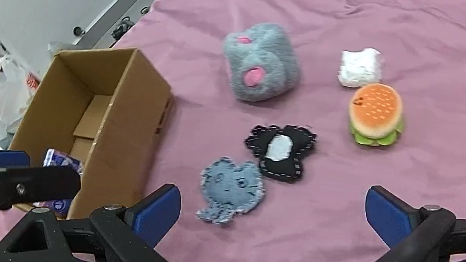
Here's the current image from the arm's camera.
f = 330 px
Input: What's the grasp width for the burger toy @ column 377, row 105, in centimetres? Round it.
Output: 5 cm
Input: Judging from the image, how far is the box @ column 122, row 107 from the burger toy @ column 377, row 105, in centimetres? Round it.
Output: 24 cm
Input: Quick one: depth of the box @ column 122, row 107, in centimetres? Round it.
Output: 30 cm
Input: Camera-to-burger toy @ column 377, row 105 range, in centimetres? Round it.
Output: 29 cm
